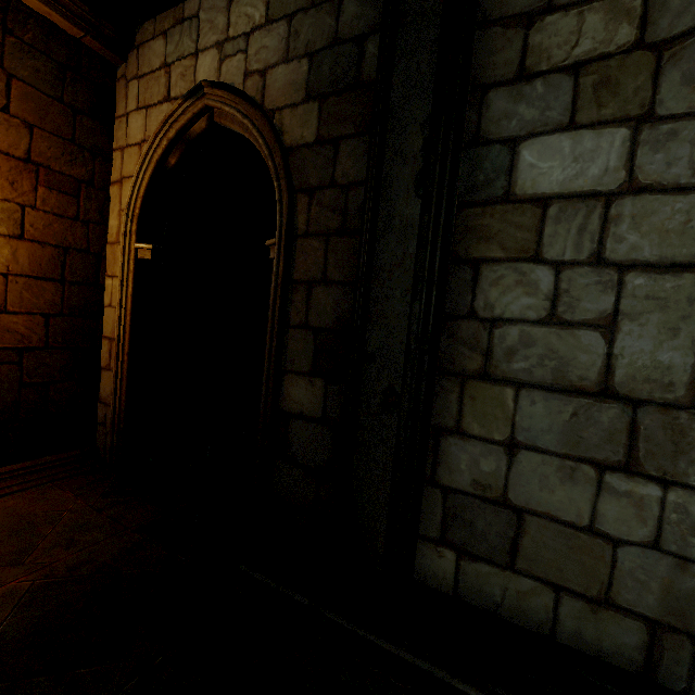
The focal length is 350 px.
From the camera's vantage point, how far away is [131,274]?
3777 mm

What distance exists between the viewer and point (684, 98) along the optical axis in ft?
5.68

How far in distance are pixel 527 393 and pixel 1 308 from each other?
178 inches

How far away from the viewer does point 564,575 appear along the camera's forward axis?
1.97 meters

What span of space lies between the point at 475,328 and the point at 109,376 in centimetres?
402

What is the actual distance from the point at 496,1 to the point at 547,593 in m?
3.54

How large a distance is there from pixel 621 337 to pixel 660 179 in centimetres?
82

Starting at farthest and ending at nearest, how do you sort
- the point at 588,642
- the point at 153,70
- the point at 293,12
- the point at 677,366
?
1. the point at 153,70
2. the point at 293,12
3. the point at 588,642
4. the point at 677,366

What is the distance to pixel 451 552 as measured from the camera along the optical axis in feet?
7.41

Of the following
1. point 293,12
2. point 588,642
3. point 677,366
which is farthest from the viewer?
point 293,12

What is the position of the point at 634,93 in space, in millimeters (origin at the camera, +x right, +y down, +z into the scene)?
(1501, -1325, 1816)

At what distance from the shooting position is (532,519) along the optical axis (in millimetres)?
2047

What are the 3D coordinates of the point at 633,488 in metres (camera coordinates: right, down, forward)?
(1.51, 0.74, 1.83)

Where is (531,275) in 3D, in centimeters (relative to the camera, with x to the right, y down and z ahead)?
(108, -42, 204)

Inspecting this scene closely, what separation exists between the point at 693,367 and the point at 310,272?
7.68 feet

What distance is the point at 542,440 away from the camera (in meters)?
2.02

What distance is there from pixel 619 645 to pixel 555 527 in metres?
0.64

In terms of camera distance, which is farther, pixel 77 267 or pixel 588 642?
pixel 77 267

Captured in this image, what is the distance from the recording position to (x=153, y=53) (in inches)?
141

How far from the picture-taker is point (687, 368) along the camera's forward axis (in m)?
1.73

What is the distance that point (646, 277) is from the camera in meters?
1.81

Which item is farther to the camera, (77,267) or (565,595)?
(77,267)
